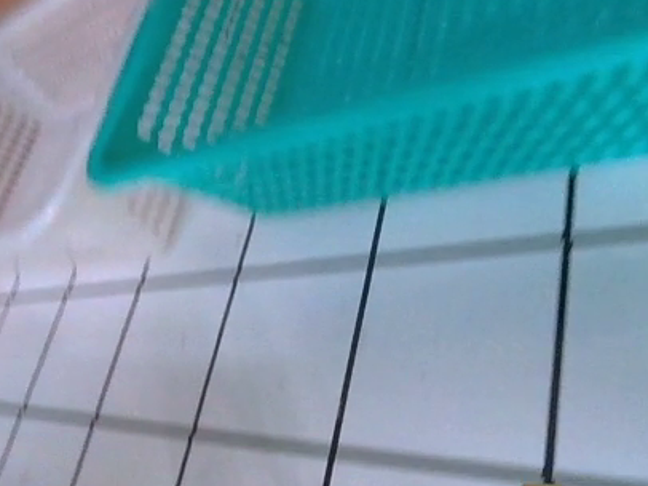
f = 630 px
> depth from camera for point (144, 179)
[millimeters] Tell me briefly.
Roughly 307 mm.
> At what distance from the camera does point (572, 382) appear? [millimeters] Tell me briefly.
The depth is 241 mm.
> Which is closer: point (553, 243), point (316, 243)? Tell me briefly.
Looks like point (553, 243).
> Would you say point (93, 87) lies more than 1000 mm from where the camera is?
No
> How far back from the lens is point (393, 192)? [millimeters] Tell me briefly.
Point (393, 192) sits about 330 mm away.
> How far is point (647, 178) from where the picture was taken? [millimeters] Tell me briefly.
Somewhere near 264 mm.
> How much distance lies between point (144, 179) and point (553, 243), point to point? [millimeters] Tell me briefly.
About 191 mm.
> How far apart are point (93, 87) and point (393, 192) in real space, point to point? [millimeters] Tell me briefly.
I get 419 mm.
